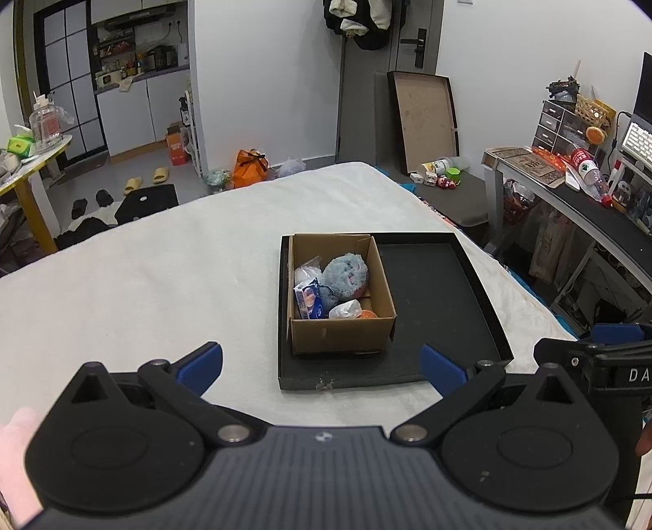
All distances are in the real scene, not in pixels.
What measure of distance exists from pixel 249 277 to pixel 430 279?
37.1cm

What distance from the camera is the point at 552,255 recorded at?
29.78 inches

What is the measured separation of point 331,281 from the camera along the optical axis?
19.82 inches

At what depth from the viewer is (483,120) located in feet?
3.192

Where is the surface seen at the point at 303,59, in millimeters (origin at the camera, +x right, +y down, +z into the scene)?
(-103, -1242, 1465)

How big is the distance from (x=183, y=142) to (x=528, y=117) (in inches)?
85.36

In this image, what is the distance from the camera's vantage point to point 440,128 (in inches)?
43.19

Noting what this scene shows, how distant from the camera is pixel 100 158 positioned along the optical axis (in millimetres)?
2311

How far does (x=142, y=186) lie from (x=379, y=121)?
5.645ft

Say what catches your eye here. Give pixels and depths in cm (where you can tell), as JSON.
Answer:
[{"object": "grey-blue plush toy", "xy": [346, 275], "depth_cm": 51.1}, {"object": "shallow black tray", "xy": [440, 310], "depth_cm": 54.5}, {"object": "crinkled clear plastic bag", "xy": [307, 267]}, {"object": "blue tissue pack", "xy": [308, 299], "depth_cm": 45.2}, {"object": "brown cardboard box", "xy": [342, 336], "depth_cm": 42.3}, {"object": "bed", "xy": [143, 285], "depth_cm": 57.0}]

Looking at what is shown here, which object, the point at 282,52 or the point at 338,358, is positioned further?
the point at 282,52

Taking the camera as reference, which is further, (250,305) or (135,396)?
(250,305)

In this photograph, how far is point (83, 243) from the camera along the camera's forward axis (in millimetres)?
672

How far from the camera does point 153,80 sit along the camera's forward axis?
76.33 inches

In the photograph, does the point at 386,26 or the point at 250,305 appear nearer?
the point at 250,305

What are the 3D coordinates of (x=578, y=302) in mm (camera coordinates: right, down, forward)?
(864, 106, 741)

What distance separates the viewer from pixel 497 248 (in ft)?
3.117

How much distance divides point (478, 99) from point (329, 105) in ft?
3.508
